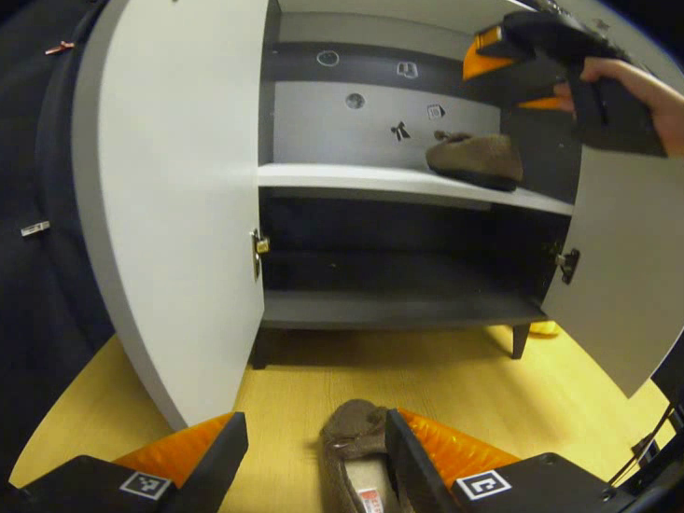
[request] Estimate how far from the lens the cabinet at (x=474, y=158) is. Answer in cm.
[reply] 36.0 centimetres.
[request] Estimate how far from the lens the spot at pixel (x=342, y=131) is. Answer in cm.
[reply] 55.6 centimetres.
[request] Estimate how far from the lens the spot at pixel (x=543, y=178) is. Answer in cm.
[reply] 43.8 centimetres.
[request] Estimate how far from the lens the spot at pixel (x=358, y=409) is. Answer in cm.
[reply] 29.1 centimetres.
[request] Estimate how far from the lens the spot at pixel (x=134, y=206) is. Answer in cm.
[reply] 10.5 centimetres.
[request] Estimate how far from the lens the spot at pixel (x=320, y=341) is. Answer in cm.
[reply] 49.3 centimetres.
